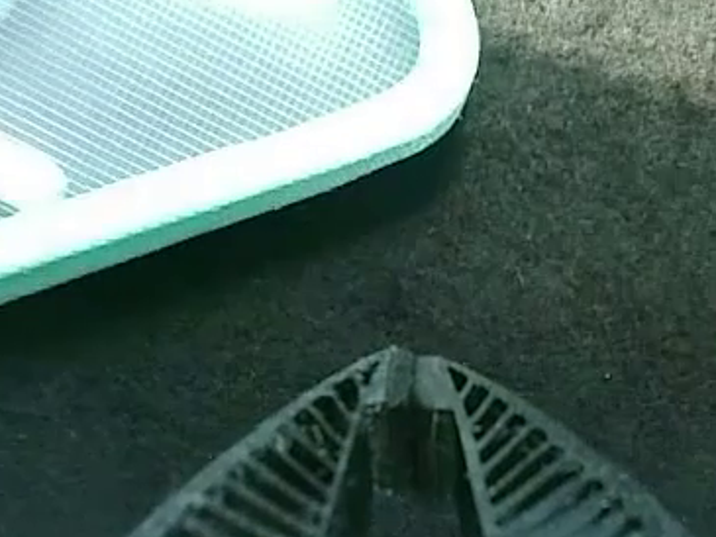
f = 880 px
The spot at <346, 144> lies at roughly 17.8 centimetres from the camera.
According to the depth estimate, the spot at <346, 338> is 18.8 centimetres from the camera.
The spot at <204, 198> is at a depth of 17.5 centimetres.
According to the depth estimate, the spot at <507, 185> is 19.4 centimetres from the camera.
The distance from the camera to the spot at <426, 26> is 18.7 centimetres.
